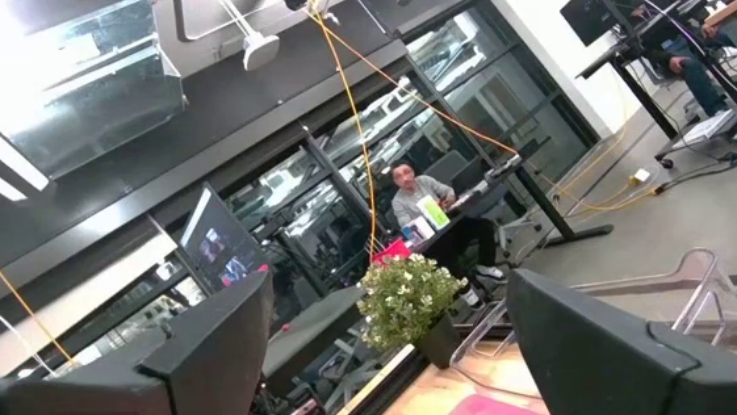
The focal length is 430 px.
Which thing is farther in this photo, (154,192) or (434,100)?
(434,100)

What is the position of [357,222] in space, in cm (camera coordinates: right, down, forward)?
(-9.4, 13.3, 378.5)

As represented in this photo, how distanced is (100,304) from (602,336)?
359.8 centimetres

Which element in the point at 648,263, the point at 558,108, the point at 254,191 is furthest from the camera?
the point at 558,108

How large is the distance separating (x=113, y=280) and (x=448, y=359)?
120.91 inches

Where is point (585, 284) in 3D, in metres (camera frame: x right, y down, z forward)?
(1.308, 0.464, 2.596)

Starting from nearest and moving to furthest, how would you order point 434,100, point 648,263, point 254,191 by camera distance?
point 648,263
point 254,191
point 434,100

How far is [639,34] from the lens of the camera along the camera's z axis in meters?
3.003

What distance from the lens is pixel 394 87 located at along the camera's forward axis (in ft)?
13.930

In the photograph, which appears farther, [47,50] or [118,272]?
[118,272]

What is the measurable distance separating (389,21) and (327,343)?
3840 mm

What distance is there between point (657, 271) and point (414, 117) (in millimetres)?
2608

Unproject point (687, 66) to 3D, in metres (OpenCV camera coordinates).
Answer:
(2.247, -0.995, 3.047)

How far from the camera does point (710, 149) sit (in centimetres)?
306.5

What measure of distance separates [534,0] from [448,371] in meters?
4.866

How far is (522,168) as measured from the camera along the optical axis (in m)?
3.179

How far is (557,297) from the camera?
0.087m

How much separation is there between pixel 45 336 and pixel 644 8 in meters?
4.749

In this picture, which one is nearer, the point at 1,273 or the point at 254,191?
the point at 1,273

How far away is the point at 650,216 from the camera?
2.801m

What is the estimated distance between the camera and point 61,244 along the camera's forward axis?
292.0 centimetres

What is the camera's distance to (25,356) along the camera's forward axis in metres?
2.775

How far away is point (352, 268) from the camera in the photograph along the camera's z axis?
368.9cm
